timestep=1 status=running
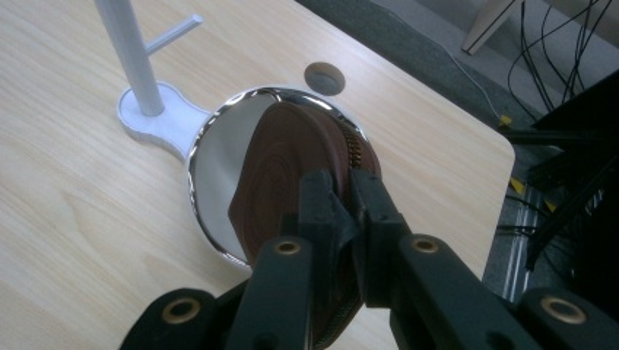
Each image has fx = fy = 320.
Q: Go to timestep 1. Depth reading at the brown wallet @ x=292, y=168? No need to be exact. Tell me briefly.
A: Close to 16 cm.
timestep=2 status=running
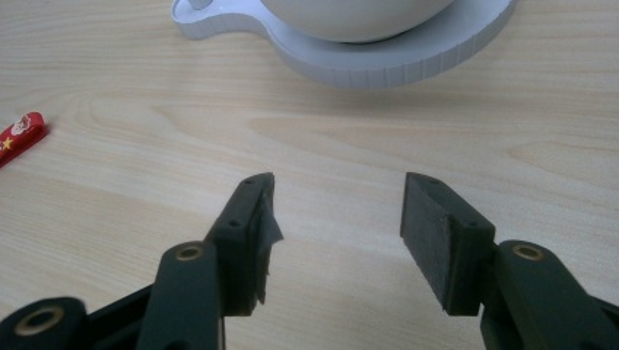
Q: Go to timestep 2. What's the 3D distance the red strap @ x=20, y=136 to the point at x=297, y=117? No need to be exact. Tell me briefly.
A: Somewhere around 22 cm.
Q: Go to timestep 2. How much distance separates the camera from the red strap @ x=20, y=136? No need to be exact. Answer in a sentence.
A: I'd estimate 25 cm.
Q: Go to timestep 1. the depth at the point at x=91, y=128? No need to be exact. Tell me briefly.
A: Close to 28 cm.
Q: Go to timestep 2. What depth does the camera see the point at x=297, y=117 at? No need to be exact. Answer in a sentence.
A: It's roughly 19 cm from the lens.
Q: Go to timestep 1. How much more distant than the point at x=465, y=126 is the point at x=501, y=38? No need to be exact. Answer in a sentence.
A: I'd say 131 cm.
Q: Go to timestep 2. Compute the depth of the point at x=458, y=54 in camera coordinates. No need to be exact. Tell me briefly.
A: 17 cm, roughly.
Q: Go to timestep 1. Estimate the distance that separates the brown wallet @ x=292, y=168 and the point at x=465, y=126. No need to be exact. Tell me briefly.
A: ~33 cm
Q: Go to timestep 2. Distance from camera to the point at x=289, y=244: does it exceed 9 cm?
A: Yes.
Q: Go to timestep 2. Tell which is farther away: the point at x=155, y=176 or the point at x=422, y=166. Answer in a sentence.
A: That would be the point at x=155, y=176.
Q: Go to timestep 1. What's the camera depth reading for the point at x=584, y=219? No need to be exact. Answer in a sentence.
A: Its depth is about 115 cm.
